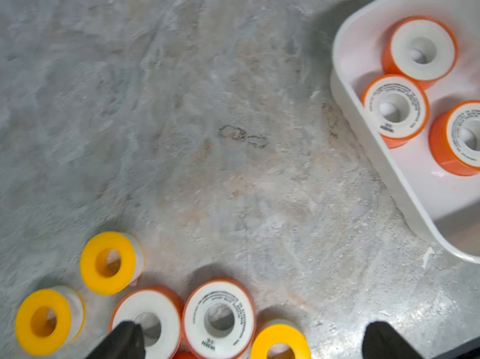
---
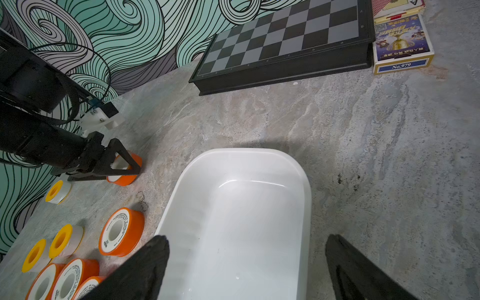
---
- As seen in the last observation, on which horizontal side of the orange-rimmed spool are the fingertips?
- Right.
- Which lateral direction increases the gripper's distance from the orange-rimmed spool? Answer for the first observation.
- Left.
